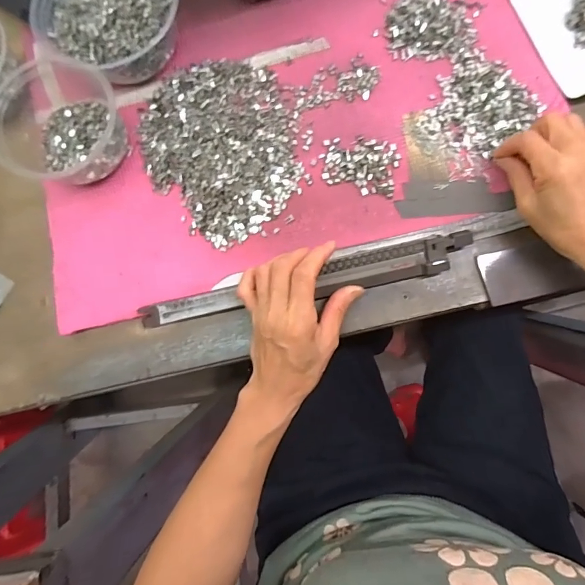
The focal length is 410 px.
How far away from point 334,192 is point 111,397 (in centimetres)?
90.4

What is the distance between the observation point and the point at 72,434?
0.959m

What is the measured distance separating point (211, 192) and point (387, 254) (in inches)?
6.92

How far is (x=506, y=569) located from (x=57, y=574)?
451 millimetres

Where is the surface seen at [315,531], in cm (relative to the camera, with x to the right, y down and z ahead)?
(2.6, 25.6, 45.0)

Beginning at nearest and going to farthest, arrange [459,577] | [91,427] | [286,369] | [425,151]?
[459,577] → [286,369] → [425,151] → [91,427]

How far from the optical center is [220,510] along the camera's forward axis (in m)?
0.353

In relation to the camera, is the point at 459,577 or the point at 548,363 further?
the point at 548,363

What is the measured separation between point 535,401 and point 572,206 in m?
0.312

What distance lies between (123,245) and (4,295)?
132mm

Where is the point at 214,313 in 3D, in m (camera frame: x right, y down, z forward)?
(-0.072, 0.019, 0.393)

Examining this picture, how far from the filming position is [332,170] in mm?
390

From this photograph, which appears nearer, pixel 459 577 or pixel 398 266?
pixel 459 577

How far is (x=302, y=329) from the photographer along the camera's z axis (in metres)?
0.330

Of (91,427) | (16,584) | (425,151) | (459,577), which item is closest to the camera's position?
(459,577)

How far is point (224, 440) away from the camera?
37.0 cm

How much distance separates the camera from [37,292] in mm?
424

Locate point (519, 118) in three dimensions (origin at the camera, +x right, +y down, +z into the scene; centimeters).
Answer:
(21.5, -16.5, 36.6)

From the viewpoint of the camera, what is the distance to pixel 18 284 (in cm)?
42.7

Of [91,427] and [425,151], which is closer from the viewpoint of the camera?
[425,151]

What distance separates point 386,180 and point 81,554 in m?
0.575

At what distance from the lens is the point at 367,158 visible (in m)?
0.384

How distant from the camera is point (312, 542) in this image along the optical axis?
443mm
